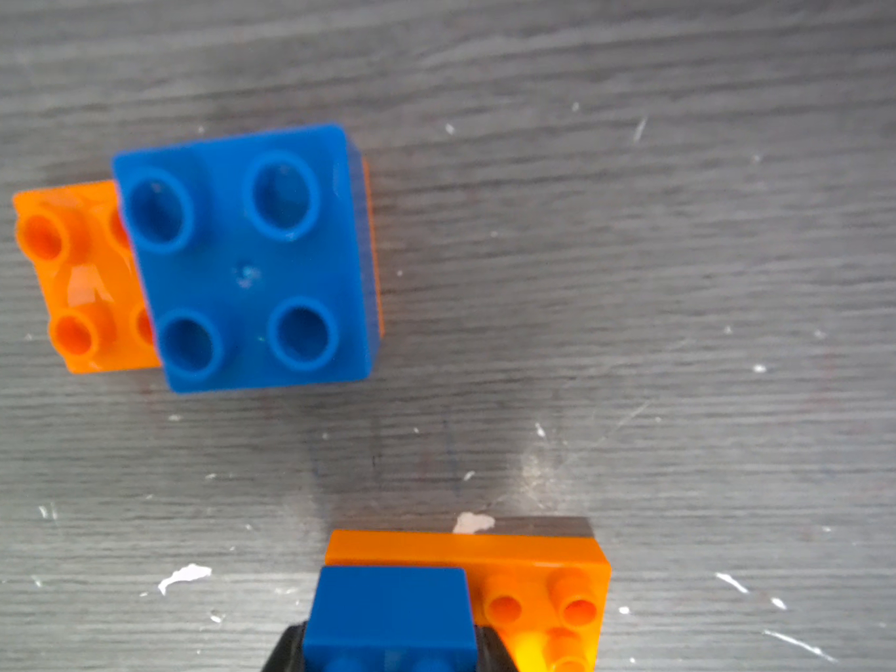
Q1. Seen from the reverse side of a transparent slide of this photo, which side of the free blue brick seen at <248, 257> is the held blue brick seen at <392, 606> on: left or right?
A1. left

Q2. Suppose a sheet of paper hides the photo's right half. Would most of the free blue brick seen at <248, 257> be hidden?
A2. no

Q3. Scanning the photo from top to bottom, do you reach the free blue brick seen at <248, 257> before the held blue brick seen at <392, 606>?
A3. yes

